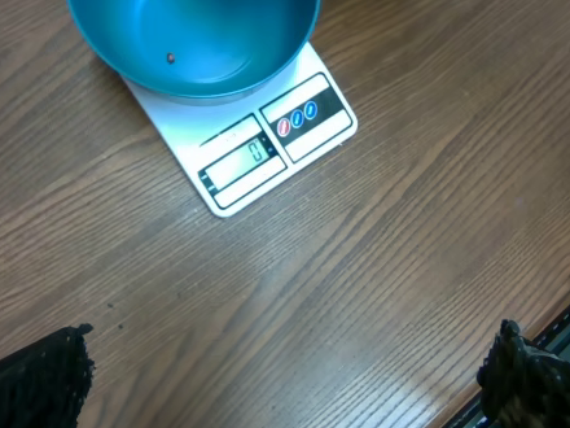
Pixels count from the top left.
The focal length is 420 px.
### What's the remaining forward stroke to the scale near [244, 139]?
27.2 cm along the approach axis.

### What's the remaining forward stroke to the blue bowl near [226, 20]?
31.3 cm along the approach axis.

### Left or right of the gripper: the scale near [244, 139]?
I'd say left.

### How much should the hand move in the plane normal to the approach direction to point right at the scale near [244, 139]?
The gripper should go 4.3 cm to the left and 3.6 cm down.

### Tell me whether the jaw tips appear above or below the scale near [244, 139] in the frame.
The jaw tips appear below the scale near [244, 139] in the frame.

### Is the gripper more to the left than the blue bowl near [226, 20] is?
No

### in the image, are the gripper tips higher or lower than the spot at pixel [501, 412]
In the image, the gripper tips appear higher than the spot at pixel [501, 412].

